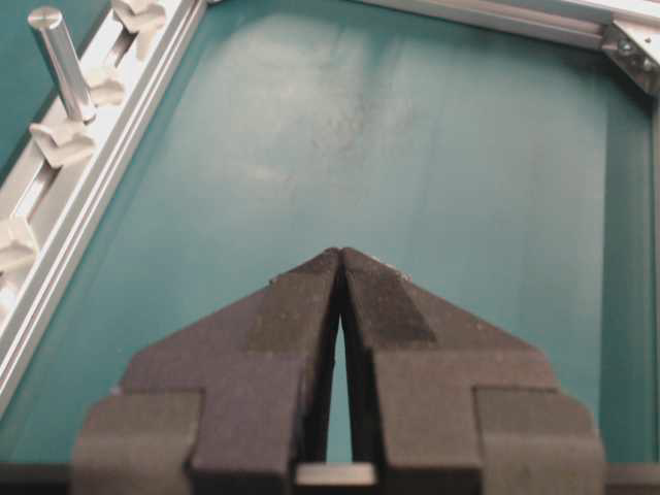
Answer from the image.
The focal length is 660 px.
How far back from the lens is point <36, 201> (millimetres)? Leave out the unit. 257
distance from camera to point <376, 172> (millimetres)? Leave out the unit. 303
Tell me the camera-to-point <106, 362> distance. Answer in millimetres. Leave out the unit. 251
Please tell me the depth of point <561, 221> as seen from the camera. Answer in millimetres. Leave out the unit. 295
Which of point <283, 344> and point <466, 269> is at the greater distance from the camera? point <466, 269>
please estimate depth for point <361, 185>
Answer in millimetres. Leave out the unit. 299
